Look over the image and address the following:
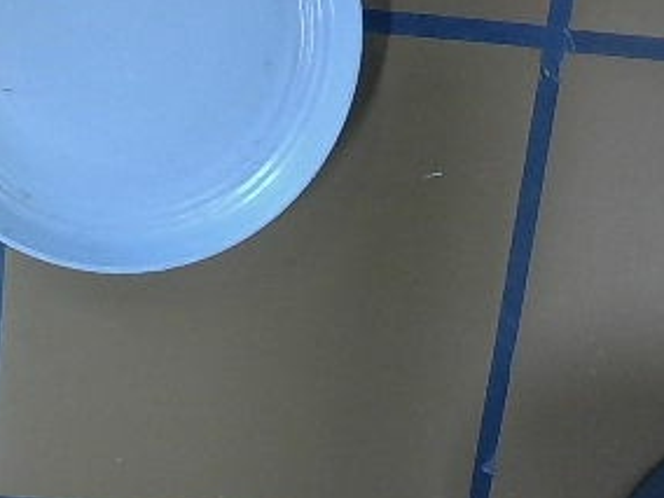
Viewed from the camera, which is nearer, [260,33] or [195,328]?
[260,33]

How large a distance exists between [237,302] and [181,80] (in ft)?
0.35

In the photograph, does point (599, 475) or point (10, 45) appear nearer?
point (10, 45)

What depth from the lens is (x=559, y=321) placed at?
20.93 inches

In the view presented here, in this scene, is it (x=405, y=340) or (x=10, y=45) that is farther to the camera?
(x=405, y=340)

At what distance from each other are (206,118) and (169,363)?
11.7cm

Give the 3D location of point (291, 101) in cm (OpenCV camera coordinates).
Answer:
(-1.8, -6.4, 47.6)

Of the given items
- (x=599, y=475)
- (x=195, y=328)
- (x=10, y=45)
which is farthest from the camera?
(x=599, y=475)

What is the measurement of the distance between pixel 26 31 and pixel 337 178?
6.02 inches

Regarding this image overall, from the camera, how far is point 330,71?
47.1cm

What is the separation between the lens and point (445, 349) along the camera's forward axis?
52.6 cm

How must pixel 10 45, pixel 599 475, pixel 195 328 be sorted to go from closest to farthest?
pixel 10 45
pixel 195 328
pixel 599 475

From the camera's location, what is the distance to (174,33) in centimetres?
46.4

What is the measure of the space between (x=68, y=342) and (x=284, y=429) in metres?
0.11

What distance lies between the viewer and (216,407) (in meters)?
0.51

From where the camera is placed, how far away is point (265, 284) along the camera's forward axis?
1.652 feet

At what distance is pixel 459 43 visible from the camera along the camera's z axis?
0.49 metres

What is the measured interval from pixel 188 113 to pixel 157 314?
0.312 ft

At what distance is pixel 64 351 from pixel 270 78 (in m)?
0.16

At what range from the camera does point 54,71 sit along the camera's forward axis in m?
0.46

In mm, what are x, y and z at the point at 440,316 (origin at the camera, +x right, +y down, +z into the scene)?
(50, 32, 521)

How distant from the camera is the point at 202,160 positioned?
478 millimetres

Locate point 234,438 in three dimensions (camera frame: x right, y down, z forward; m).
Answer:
(-0.046, 0.090, 0.519)
